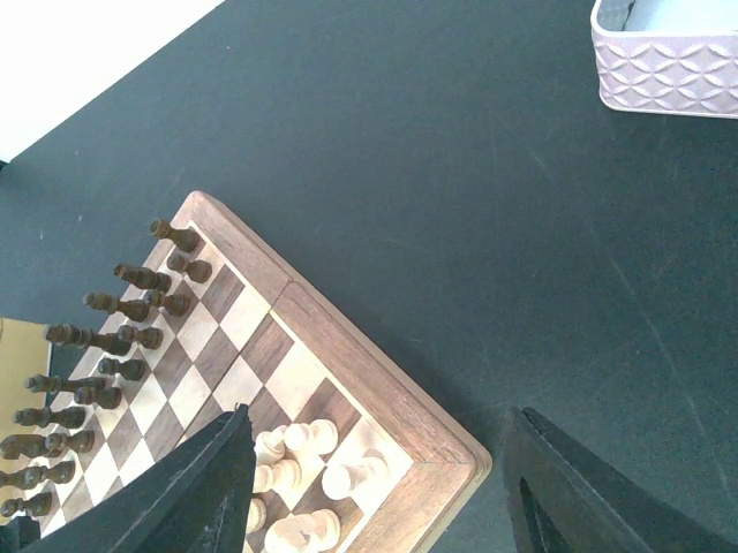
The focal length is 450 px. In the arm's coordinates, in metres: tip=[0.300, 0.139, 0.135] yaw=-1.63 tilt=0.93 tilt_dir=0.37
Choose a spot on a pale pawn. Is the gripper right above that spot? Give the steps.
Pale pawn: at (341, 478)
Going straight down, the gripper lands at: (519, 442)
Gap right in the picture ≈ -0.058 m
Gap up in the picture ≈ -0.013 m
Picture right, in the arm's axes = (cos(yaw), sin(yaw)) = (cos(-1.63), sin(-1.63)) = (-0.059, -0.998)
Picture up, in the arm's axes = (-sin(yaw), cos(yaw)) = (0.998, -0.059)
Move = gap right × picture right + gap up × picture up = -0.058 × (-0.059, -0.998) + (-0.013) × (0.998, -0.059) = (-0.010, 0.059) m
Target = tip + move = (0.300, 0.139) + (-0.010, 0.059) = (0.290, 0.198) m
Distance to move = √((-0.010)² + 0.059²) = 0.060 m
Lined up (within 0.02 m)? 0.060 ≥ 0.02, so no
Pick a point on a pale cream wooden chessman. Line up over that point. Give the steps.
Pale cream wooden chessman: at (316, 437)
Going straight down, the gripper lands at: (519, 442)
Gap right in the picture ≈ -0.087 m
Gap up in the picture ≈ 0.003 m
Picture right, in the arm's axes = (cos(yaw), sin(yaw)) = (cos(-1.63), sin(-1.63)) = (-0.059, -0.998)
Picture up, in the arm's axes = (-sin(yaw), cos(yaw)) = (0.998, -0.059)
Move = gap right × picture right + gap up × picture up = -0.087 × (-0.059, -0.998) + 0.003 × (0.998, -0.059) = (0.008, 0.087) m
Target = tip + move = (0.300, 0.139) + (0.008, 0.087) = (0.308, 0.226) m
Distance to move = √(0.008² + 0.087²) = 0.087 m
Already lined up (within 0.02 m)? 0.087 ≥ 0.02, so no
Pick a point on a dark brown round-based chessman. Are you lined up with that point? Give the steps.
Dark brown round-based chessman: at (198, 270)
Going straight down, the gripper lands at: (519, 442)
Gap right in the picture ≈ -0.189 m
Gap up in the picture ≈ 0.109 m
Picture right, in the arm's axes = (cos(yaw), sin(yaw)) = (cos(-1.63), sin(-1.63)) = (-0.059, -0.998)
Picture up, in the arm's axes = (-sin(yaw), cos(yaw)) = (0.998, -0.059)
Move = gap right × picture right + gap up × picture up = -0.189 × (-0.059, -0.998) + 0.109 × (0.998, -0.059) = (0.120, 0.182) m
Target = tip + move = (0.300, 0.139) + (0.120, 0.182) = (0.420, 0.321) m
Distance to move = √(0.120² + 0.182²) = 0.218 m
Lined up (within 0.02 m)? 0.218 ≥ 0.02, so no
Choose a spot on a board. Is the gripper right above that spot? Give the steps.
Board: at (260, 342)
Going straight down, the gripper lands at: (519, 442)
Gap right in the picture ≈ -0.137 m
Gap up in the picture ≈ 0.056 m
Picture right, in the arm's axes = (cos(yaw), sin(yaw)) = (cos(-1.63), sin(-1.63)) = (-0.059, -0.998)
Picture up, in the arm's axes = (-sin(yaw), cos(yaw)) = (0.998, -0.059)
Move = gap right × picture right + gap up × picture up = -0.137 × (-0.059, -0.998) + 0.056 × (0.998, -0.059) = (0.064, 0.133) m
Target = tip + move = (0.300, 0.139) + (0.064, 0.133) = (0.364, 0.272) m
Distance to move = √(0.064² + 0.133²) = 0.148 m
Lined up (within 0.02 m)? 0.148 ≥ 0.02, so no
